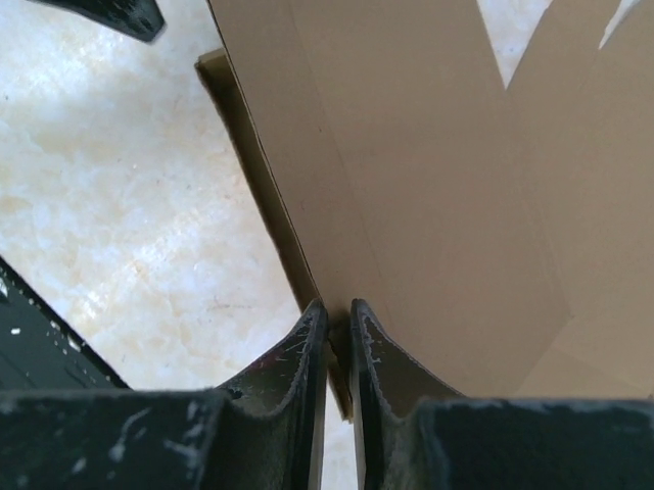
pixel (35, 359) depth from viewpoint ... 13.2 inches
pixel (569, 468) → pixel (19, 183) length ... 15.1 inches
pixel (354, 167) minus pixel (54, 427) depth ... 6.1 inches
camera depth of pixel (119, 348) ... 13.5 inches
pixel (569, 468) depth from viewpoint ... 1.2 inches
